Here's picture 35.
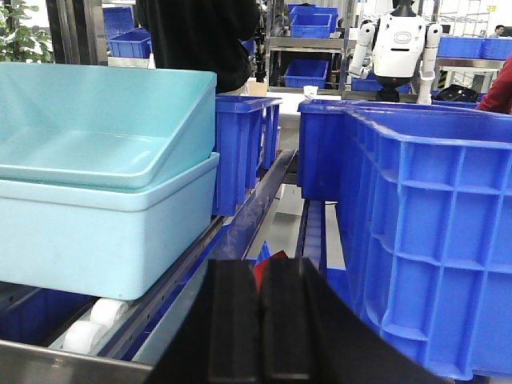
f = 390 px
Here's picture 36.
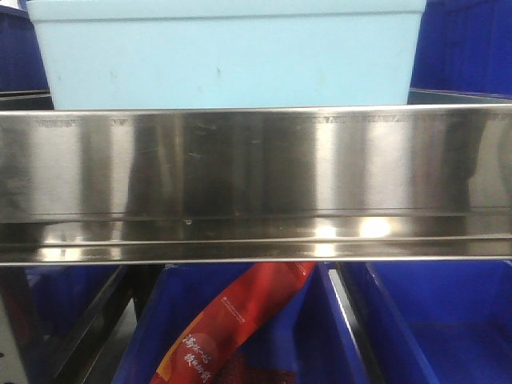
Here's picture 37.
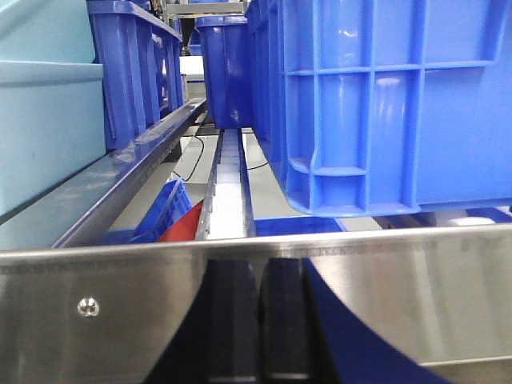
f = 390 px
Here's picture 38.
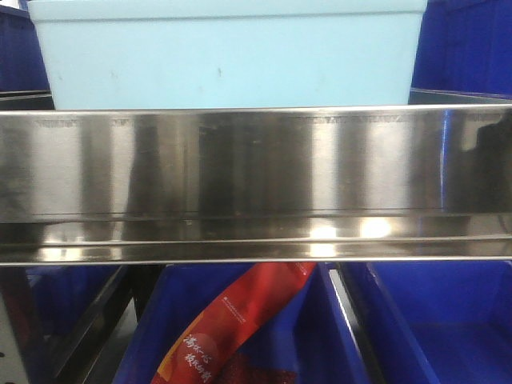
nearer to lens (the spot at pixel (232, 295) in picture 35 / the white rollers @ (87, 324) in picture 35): The spot at pixel (232, 295) in picture 35
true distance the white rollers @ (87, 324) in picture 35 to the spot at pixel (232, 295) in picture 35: 284 mm
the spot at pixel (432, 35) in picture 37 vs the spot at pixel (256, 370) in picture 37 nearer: The spot at pixel (256, 370) in picture 37
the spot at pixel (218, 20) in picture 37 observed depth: 592 mm
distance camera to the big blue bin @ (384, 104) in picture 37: 221 mm
